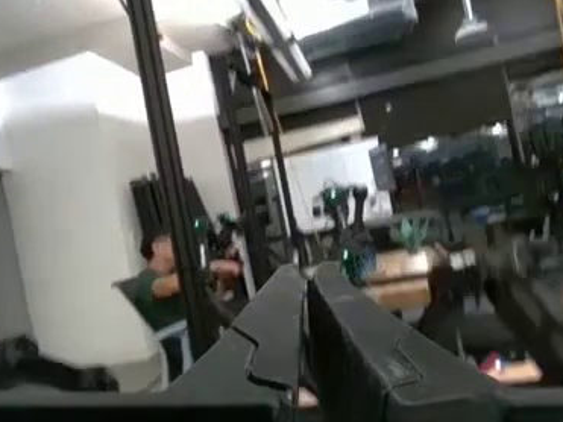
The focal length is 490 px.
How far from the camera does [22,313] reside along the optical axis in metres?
4.467

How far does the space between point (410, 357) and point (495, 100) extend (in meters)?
4.769

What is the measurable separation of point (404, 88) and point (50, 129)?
129.25 inches

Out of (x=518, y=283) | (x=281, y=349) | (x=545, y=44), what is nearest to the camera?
(x=281, y=349)

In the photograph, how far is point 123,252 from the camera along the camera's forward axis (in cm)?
435.4

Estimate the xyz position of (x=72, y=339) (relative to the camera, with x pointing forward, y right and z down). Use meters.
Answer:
(4.416, -1.909, 1.168)

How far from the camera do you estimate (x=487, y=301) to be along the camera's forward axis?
18.35 inches

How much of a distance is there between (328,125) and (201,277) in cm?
389.2

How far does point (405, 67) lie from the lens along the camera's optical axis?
4.455 metres

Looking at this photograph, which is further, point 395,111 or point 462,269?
point 395,111

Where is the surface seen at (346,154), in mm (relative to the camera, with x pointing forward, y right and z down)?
(4537, 597, -524)

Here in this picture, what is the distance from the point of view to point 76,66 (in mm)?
4452

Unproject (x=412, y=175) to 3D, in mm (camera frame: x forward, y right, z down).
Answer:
(4451, 1170, -322)

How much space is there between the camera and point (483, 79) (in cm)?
435.9

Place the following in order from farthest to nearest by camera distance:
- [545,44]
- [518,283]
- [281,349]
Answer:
[545,44]
[518,283]
[281,349]

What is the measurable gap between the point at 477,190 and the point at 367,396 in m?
4.597

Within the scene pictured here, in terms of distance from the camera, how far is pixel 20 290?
4.482 m

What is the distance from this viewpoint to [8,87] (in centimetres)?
457.7

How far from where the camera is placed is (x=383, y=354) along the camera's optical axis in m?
0.067

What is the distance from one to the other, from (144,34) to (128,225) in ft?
12.512

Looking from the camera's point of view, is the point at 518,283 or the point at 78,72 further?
the point at 78,72

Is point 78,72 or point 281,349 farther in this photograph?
point 78,72

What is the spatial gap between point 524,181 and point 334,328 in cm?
463.7
